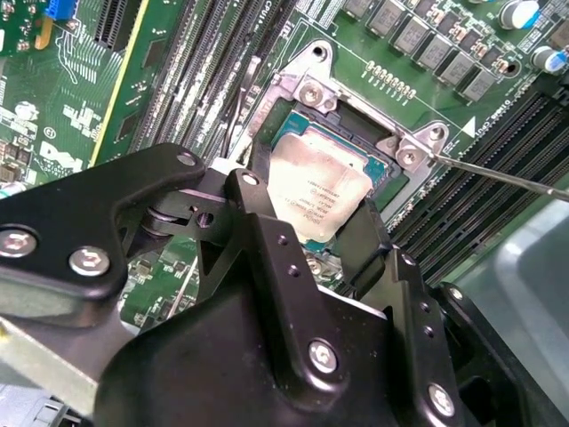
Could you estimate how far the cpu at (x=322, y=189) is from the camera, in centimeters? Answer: approx. 14.8 centimetres
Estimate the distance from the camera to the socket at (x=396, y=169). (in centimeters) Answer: approx. 14.8 centimetres
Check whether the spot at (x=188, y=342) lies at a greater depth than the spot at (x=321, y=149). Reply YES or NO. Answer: NO
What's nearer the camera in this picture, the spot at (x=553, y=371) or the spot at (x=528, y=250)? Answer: the spot at (x=553, y=371)
